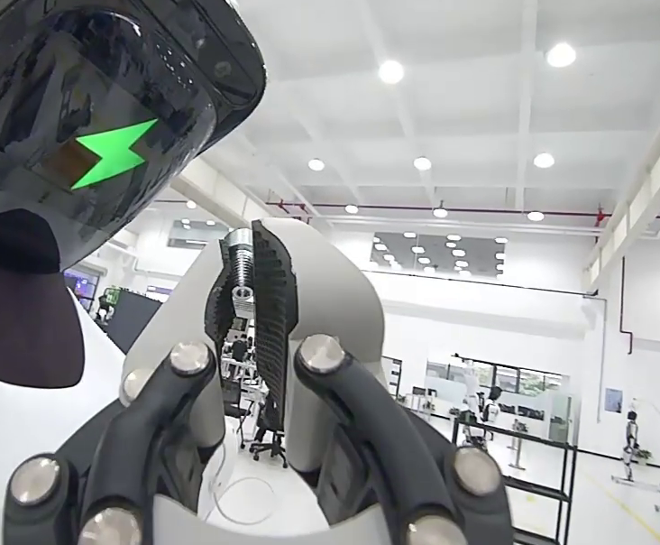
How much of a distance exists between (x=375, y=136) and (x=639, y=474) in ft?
18.968

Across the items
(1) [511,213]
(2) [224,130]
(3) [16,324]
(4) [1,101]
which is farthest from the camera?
(1) [511,213]

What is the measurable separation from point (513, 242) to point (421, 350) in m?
2.427

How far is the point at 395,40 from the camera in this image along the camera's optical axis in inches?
200.90

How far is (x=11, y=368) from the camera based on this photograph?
0.214 meters

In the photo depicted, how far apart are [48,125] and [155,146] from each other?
61 millimetres

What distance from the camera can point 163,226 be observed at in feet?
22.307

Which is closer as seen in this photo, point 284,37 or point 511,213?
point 284,37

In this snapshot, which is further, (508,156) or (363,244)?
(363,244)

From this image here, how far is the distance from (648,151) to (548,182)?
4.792ft

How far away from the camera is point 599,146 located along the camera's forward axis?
6141mm

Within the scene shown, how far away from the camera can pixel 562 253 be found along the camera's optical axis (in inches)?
293.73

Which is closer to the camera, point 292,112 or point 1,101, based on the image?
point 1,101

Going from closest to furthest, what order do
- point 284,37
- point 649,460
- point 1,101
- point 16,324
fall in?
1. point 1,101
2. point 16,324
3. point 284,37
4. point 649,460

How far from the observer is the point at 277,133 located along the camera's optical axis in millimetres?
6642

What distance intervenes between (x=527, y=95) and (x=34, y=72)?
6.209 meters

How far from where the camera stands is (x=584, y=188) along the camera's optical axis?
6.943 metres

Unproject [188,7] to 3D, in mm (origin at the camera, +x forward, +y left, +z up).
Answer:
(221, 78, 144)

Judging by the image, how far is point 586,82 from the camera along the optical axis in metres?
5.273

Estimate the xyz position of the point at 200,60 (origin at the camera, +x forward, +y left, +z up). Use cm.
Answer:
(24.7, 7.9, 12.7)

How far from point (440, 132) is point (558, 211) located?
108.22 inches

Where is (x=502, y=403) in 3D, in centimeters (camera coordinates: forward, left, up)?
(686.9, -253.1, -198.1)

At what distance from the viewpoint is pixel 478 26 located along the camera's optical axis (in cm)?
483.1
